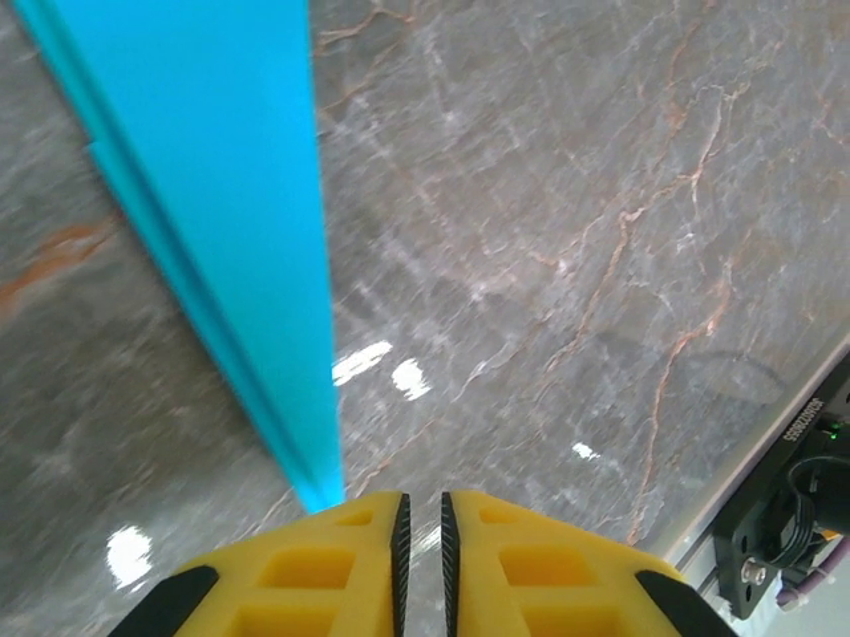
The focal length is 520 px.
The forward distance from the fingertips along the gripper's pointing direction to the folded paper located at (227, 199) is 3cm.
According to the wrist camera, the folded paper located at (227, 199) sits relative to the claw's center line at 5cm up.
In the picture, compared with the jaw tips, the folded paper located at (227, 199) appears higher.
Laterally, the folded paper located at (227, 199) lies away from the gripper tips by 4cm left.
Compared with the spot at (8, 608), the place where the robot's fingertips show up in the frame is higher.
